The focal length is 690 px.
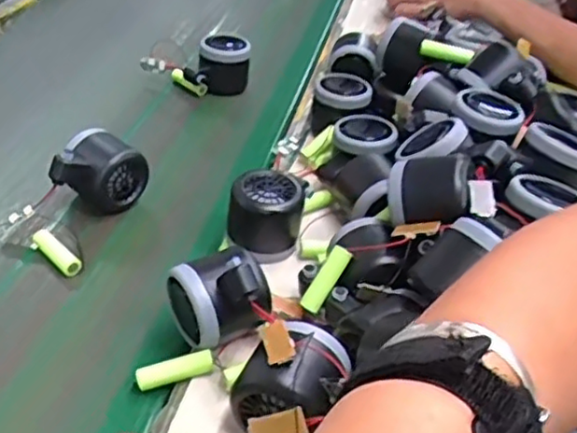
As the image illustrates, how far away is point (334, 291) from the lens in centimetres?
46.3

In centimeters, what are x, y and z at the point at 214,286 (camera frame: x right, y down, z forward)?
(-4.7, 4.4, 43.3)

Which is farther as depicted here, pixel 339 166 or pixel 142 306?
pixel 339 166

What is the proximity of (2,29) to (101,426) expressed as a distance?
623 millimetres

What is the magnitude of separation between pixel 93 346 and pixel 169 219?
15.4 centimetres

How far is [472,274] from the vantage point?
0.866ft

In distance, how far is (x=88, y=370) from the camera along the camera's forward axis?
17.64 inches

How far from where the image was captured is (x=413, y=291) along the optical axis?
43.8 centimetres

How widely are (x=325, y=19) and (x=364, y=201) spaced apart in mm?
536

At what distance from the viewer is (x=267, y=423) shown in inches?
14.29

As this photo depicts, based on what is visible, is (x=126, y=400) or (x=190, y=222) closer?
(x=126, y=400)

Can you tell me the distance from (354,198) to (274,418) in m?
0.251

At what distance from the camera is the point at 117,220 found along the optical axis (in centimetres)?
58.5

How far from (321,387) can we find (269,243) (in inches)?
7.15

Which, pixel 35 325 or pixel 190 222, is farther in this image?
pixel 190 222

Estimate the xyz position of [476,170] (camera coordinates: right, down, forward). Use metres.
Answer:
(0.134, -0.033, 0.488)

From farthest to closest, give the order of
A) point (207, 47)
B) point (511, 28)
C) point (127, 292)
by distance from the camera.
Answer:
point (511, 28) > point (207, 47) > point (127, 292)

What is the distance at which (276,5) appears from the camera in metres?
1.107

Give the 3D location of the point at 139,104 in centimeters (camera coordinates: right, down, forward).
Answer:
(-16.6, -12.5, 76.5)

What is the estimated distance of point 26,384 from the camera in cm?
43.8

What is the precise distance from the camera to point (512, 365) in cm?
21.8

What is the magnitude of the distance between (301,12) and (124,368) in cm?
76.7

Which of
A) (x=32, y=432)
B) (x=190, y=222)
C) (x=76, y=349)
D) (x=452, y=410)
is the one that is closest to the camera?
(x=452, y=410)
